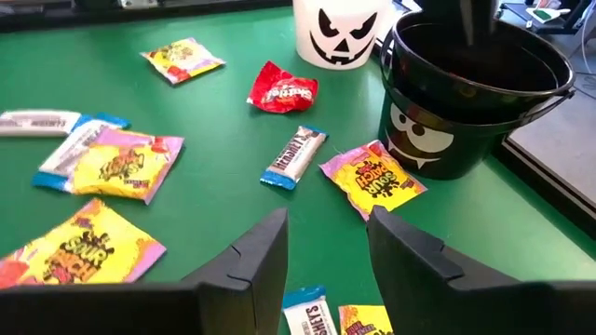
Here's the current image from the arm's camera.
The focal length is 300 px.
Is the red packet at pixel 282,92 further left than the gripper is? Return JSON.
Answer: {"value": true}
In a straight line, how far is the black bucket at pixel 495,91 from the fingertips, in cm? Return JSON.
Answer: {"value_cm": 17.6}
How far away from the viewer does the white bucket at pixel 336,22 sit, in cm? Return JSON.
Answer: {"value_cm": 37.2}
how far forward must the claw go to be level with the red packet at pixel 282,92
Report lengths in cm. Return JSON.
Answer: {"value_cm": 27.1}
Quick one: lateral offset from the jaws to the white bucket at pixel 336,22, in cm? Return JSON. Positive means left.
Answer: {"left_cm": -2.9}
Which one, up or down in the camera frame, makes the tool point straight at the white bucket at pixel 336,22? Return JSON.
Answer: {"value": "up"}
